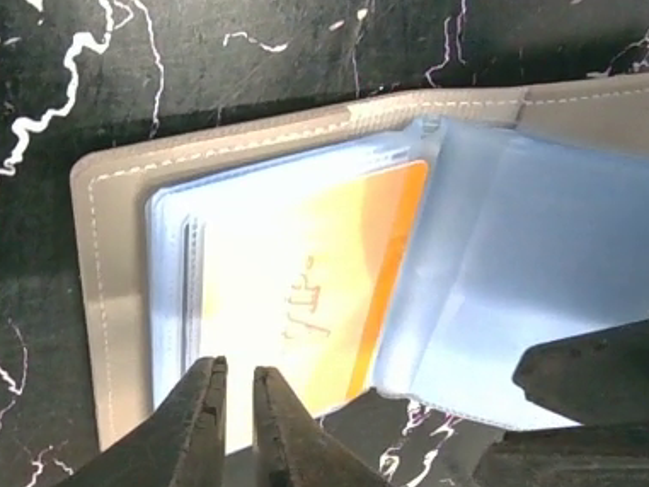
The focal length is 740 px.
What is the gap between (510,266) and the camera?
0.19 metres

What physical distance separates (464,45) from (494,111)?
0.059 ft

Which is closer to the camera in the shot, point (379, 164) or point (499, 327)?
point (379, 164)

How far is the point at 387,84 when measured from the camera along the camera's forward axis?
0.16m

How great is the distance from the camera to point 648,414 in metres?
0.17

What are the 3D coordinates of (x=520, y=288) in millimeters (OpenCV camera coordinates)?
(48, 12, 190)

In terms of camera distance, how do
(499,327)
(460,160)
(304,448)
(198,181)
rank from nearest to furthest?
(304,448) → (198,181) → (460,160) → (499,327)

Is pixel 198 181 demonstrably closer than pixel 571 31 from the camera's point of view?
Yes

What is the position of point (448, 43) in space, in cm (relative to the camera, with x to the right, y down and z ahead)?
(2.5, -4.2, 16.1)

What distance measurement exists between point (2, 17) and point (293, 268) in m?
0.08

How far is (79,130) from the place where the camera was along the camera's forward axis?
13.2 cm

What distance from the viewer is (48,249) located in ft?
0.48

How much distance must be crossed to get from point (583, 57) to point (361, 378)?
102 millimetres

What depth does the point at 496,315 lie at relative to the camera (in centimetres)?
19.7

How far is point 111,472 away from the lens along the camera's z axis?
85 mm

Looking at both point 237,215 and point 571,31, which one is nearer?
point 237,215

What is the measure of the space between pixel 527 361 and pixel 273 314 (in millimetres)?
62

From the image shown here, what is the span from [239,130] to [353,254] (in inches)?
1.76

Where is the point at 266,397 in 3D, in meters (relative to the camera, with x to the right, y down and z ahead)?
(-0.010, 0.025, 0.119)

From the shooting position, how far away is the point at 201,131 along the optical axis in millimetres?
145

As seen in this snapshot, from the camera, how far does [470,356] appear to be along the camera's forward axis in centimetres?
20.8

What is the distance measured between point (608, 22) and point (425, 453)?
182mm

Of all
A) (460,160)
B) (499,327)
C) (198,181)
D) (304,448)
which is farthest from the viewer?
(499,327)
